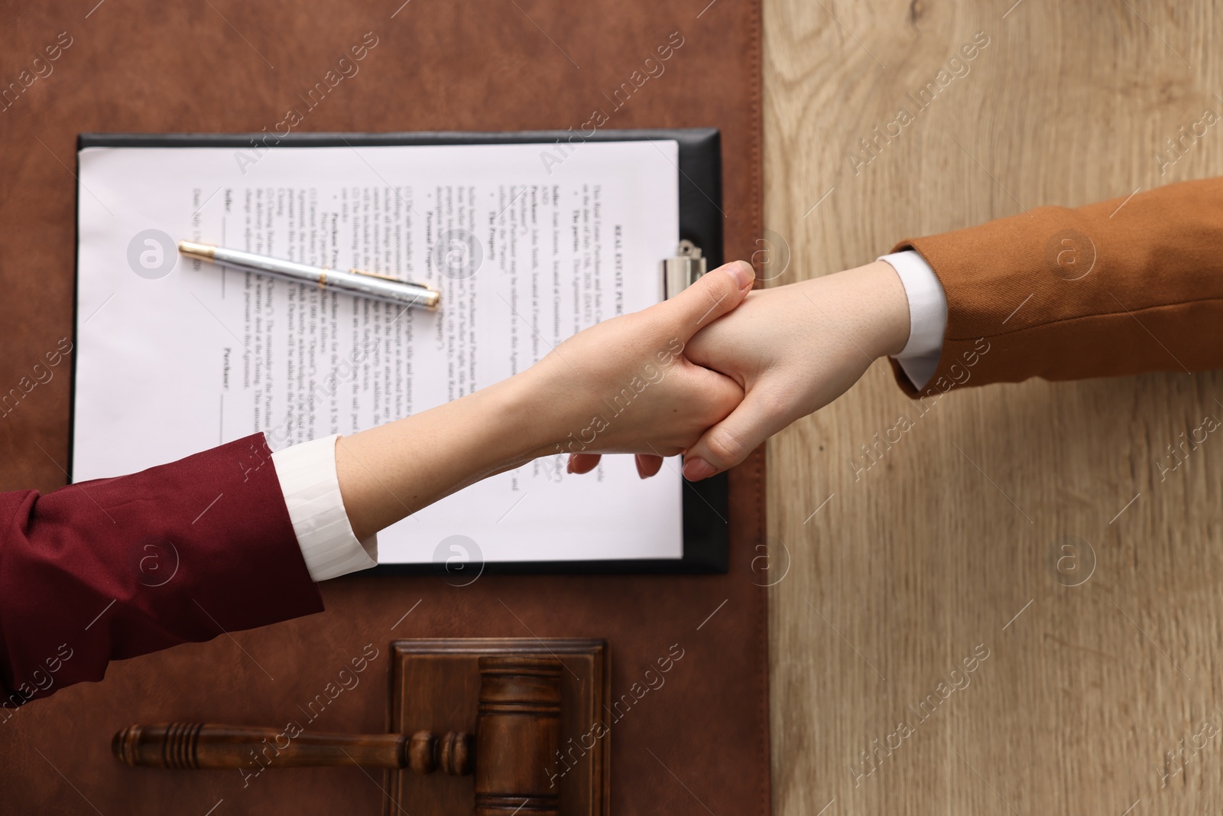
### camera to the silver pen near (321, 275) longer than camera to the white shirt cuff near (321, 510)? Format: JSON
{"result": true}

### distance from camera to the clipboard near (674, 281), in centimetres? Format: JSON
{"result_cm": 50.6}

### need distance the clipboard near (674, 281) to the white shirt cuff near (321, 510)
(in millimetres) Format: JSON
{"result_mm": 203}

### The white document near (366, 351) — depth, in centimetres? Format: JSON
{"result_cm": 52.1}

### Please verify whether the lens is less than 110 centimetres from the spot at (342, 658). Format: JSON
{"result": true}

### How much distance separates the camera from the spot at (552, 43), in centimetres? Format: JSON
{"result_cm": 53.4}

